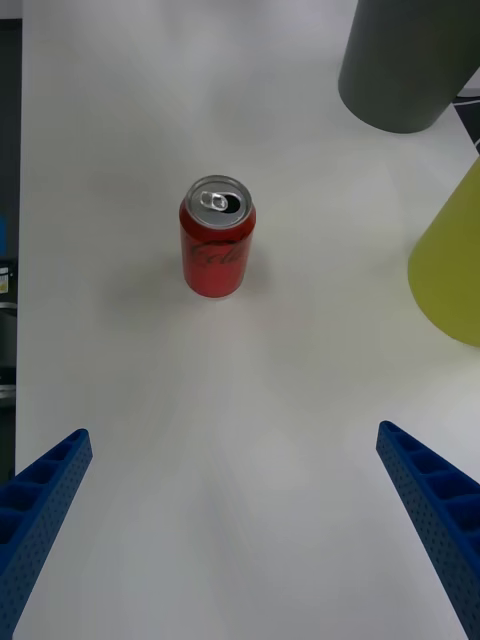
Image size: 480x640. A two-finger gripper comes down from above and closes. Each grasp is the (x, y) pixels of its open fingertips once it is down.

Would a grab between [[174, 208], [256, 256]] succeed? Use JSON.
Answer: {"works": true}

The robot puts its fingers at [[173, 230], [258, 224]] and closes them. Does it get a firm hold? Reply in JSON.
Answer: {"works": true}

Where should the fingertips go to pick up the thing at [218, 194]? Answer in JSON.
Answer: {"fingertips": [[168, 222], [265, 234]]}

